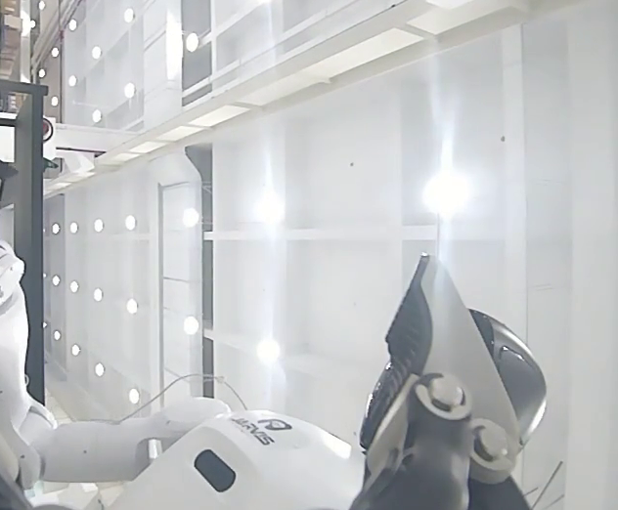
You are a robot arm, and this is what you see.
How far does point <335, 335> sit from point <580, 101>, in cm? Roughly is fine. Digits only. 300
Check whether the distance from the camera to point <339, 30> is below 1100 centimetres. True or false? true
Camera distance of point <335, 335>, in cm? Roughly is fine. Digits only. 520
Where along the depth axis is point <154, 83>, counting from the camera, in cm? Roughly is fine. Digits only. 598
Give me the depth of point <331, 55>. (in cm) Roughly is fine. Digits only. 498
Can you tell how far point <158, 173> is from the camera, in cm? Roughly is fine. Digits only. 649
